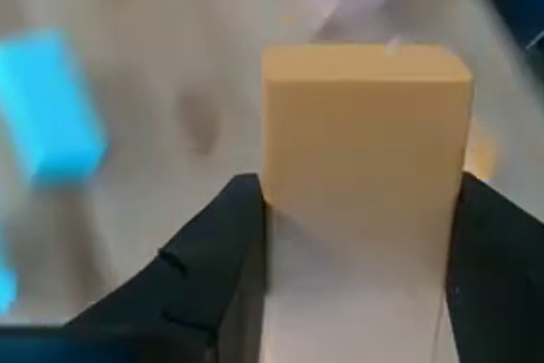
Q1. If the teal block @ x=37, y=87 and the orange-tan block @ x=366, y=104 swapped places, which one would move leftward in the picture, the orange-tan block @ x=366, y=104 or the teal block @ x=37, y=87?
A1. the orange-tan block

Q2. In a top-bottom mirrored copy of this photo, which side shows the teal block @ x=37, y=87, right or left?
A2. left

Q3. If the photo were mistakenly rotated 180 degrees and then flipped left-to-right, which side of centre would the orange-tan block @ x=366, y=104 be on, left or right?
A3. right

